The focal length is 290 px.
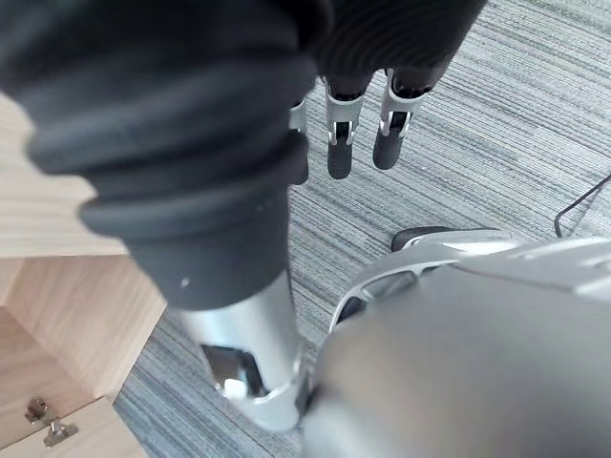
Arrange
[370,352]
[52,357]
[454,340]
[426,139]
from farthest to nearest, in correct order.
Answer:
1. [52,357]
2. [426,139]
3. [454,340]
4. [370,352]

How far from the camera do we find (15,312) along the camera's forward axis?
709mm

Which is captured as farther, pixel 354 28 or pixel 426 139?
pixel 426 139

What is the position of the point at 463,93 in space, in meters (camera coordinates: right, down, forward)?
(0.308, -0.275, 0.538)

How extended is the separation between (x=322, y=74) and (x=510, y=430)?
0.110 m

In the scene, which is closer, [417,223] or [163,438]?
[417,223]

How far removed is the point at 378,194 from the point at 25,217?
52.7 cm

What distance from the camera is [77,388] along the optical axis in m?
0.637

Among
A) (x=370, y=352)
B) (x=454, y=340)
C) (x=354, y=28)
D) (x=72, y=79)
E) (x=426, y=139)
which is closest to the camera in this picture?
(x=72, y=79)

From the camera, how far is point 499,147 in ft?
1.703

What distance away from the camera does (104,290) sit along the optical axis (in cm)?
64.9

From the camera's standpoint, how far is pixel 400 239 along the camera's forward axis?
0.549 metres

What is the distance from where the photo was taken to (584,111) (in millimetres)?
486

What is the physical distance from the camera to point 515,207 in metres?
0.511

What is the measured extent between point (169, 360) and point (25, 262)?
43.0 centimetres

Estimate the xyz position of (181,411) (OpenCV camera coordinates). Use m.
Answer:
(-0.267, 0.396, 0.672)

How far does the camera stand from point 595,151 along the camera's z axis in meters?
0.481

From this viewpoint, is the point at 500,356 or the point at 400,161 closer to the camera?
the point at 500,356

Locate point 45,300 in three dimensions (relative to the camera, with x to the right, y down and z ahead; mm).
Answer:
(-598, 140, 686)

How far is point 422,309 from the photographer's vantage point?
0.094 metres

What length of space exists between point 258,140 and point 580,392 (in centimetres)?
11.9

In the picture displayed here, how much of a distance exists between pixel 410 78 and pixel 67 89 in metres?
0.117
